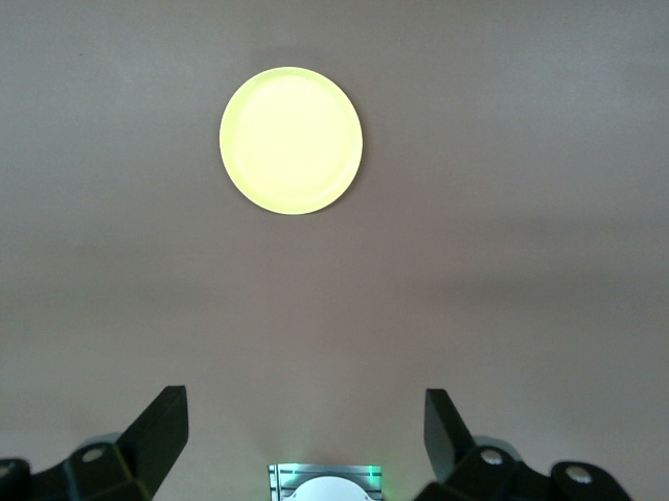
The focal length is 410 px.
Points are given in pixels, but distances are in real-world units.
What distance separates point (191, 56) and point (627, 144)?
0.576 m

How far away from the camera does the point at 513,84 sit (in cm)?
50.8

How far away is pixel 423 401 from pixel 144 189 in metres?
0.532

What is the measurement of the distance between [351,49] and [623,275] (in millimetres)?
491

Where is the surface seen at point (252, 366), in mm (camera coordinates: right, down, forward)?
(-135, 183, 643)

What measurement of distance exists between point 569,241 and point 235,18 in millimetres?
534

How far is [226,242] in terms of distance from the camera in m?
0.585

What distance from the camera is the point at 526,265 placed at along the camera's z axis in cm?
57.6

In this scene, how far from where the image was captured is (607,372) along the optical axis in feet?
2.035

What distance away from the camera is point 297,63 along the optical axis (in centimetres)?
51.2

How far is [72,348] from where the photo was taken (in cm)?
64.6

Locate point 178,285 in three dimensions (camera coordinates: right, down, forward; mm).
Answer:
(-239, 50, 607)

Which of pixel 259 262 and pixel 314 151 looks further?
pixel 259 262

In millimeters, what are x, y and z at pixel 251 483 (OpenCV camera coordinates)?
(-152, 412, 713)

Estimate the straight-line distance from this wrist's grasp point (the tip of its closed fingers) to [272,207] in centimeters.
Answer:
41.9

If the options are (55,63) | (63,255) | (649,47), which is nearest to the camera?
(649,47)

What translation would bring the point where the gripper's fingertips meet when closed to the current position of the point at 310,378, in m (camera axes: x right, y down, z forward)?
(-0.031, 0.142, 0.481)

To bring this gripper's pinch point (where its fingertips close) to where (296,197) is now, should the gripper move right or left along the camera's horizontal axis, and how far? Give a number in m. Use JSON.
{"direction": "left", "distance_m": 0.045}

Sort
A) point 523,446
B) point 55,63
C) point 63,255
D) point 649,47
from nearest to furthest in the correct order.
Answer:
point 649,47
point 55,63
point 63,255
point 523,446

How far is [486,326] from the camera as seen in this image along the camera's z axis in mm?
606

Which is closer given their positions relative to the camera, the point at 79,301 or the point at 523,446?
the point at 79,301

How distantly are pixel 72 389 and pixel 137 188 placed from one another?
37.3 cm

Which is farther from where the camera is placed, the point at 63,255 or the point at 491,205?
the point at 63,255

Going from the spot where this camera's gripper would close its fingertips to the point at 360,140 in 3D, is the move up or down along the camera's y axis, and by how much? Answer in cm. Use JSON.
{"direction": "up", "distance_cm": 20.5}

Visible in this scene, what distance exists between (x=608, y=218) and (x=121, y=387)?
78.7 cm

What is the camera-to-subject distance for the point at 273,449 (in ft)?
2.259

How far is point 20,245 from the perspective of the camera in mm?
598
